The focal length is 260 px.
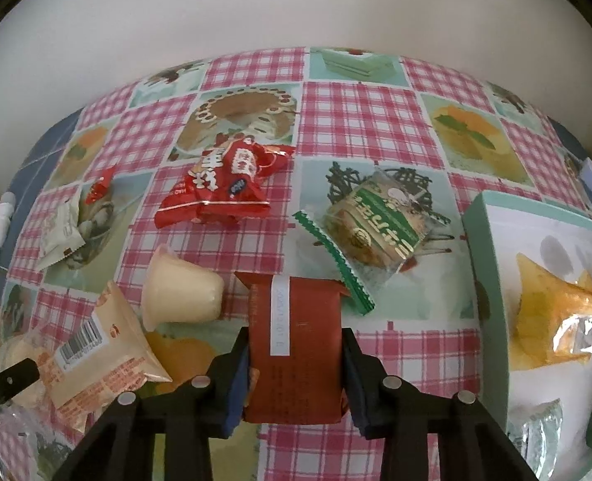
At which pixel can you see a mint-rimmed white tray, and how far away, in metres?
[484, 264], 0.122 metres

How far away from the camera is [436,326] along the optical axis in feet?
0.408

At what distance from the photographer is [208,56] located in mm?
314

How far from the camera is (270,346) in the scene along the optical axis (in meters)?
0.093

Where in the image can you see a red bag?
[222,181]

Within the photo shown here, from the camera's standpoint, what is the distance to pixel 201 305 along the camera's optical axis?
0.116 metres

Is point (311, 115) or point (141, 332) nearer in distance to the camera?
point (141, 332)

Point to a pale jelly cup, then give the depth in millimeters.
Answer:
(178, 293), 112 millimeters

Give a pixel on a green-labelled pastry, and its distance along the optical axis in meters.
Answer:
(376,227), 0.133 meters

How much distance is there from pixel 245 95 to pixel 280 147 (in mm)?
122

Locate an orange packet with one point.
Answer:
[549, 318]

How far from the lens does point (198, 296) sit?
0.383 feet

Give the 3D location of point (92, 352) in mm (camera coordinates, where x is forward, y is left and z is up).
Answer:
(91, 106, -55)

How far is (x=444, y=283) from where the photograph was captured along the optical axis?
136mm

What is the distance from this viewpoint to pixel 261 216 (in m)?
0.128

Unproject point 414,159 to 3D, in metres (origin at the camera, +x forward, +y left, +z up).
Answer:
(0.185, -0.096, 0.068)

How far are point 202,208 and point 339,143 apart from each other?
0.120 metres

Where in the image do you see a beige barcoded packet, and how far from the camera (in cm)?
(97, 360), 9.1 cm

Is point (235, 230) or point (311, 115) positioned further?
point (311, 115)

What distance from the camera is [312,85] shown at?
0.238m

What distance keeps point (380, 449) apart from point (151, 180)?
0.844 ft

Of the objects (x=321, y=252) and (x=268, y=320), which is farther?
(x=321, y=252)

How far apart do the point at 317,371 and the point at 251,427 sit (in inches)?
2.27
